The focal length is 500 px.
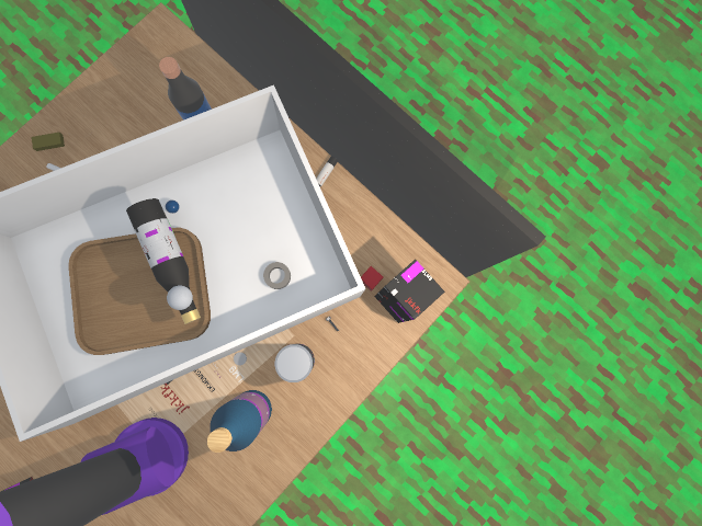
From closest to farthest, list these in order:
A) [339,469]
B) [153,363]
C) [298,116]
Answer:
1. [153,363]
2. [298,116]
3. [339,469]

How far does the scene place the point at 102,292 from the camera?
3.273 ft

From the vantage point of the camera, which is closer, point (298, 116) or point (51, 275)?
point (51, 275)

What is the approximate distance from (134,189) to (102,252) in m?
0.143

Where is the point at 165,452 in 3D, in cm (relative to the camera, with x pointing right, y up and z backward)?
(-32.3, -32.8, -87.6)

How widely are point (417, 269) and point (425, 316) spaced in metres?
0.222

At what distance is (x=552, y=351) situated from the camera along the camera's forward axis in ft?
5.429

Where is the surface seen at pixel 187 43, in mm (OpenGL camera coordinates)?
(-353, 474, -1088)

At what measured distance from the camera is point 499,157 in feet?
5.731

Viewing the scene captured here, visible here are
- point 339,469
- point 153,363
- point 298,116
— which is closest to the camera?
point 153,363

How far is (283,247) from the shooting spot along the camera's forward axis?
102.8cm

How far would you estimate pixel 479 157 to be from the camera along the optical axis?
174.4cm

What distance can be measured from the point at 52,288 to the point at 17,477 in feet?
1.170

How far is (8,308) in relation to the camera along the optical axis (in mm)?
900

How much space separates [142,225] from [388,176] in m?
0.494

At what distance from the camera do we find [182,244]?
3.339 ft

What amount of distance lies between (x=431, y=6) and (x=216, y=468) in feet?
5.468

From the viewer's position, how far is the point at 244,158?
3.453 ft

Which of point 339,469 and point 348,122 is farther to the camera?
point 339,469

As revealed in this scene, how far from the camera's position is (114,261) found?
100.7 centimetres

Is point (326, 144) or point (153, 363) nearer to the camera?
point (153, 363)

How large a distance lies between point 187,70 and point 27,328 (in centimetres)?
60.4

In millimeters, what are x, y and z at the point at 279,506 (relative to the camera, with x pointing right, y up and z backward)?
(-221, -749, -1550)
